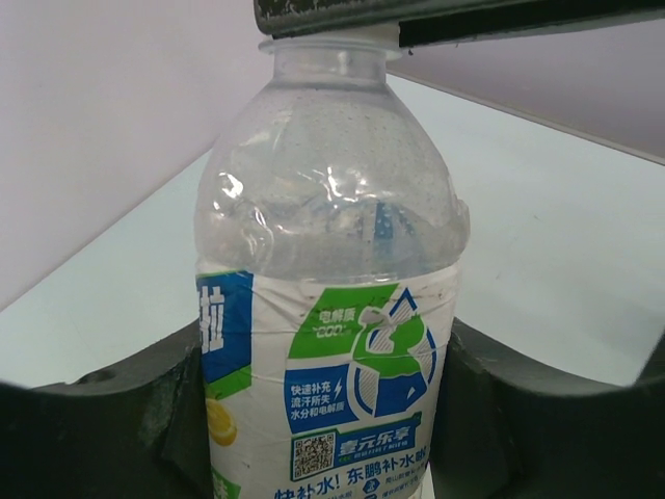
In this image, the depth of the blue-labelled bottle at (327, 344) is roughly eight centimetres.
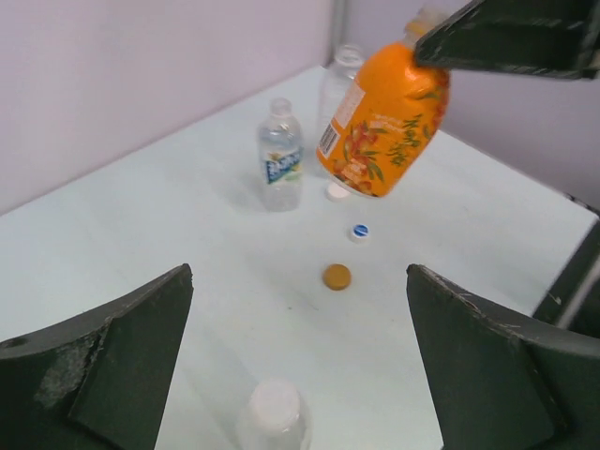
In this image, the depth of the blue-labelled bottle at (280, 156) is roughly fifty-four centimetres.
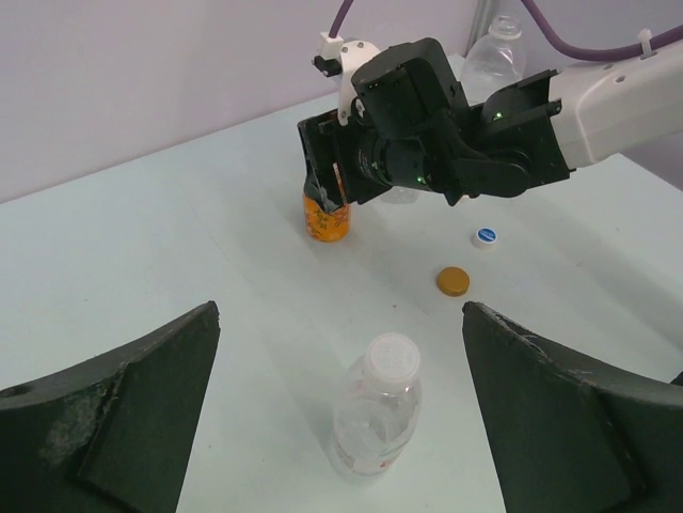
In this image, the depth of the red-labelled bottle at (376, 418) is roughly twenty-eight centimetres.
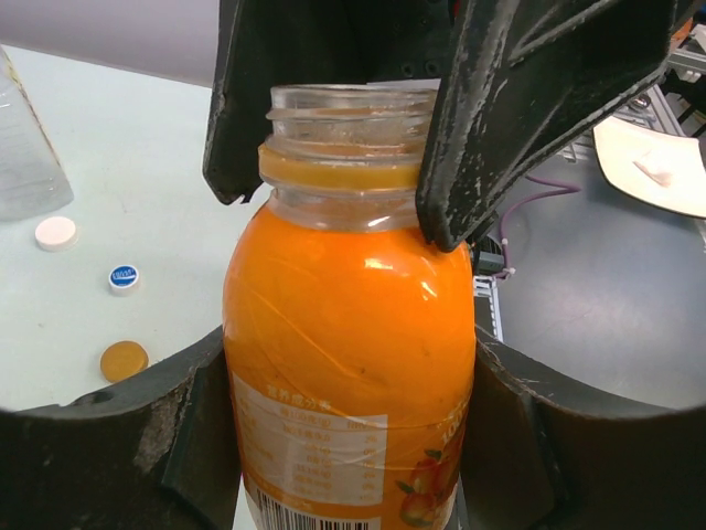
In this image, the depth of the white cap at (55, 233) is roughly forty-seven centimetres.
